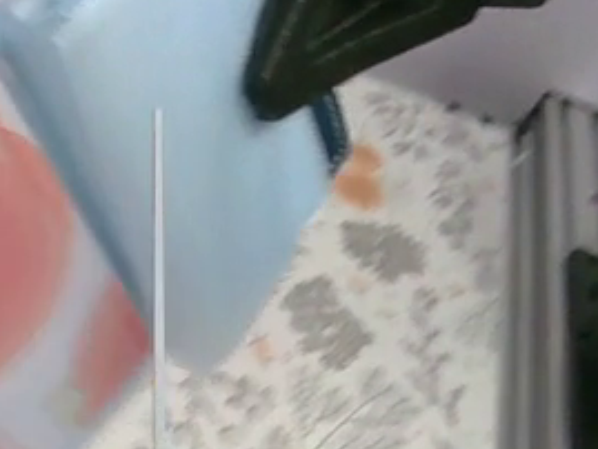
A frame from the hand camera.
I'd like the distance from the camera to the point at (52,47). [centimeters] 17.2cm
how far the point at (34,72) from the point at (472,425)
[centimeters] 45.0cm
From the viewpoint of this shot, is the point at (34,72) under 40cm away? Yep
